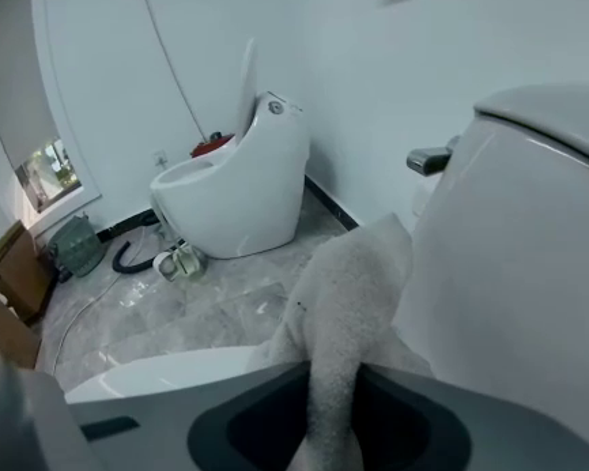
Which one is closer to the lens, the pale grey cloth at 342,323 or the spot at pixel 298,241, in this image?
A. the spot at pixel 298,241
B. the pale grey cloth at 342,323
B
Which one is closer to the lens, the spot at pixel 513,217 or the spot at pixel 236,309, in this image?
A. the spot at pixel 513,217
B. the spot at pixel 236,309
A
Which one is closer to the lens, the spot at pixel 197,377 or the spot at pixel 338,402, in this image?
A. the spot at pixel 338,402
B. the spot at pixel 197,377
A
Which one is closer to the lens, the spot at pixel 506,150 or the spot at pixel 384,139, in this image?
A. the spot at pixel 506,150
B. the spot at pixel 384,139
A
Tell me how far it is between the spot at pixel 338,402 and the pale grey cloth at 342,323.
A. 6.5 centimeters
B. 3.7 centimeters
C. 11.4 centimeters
B
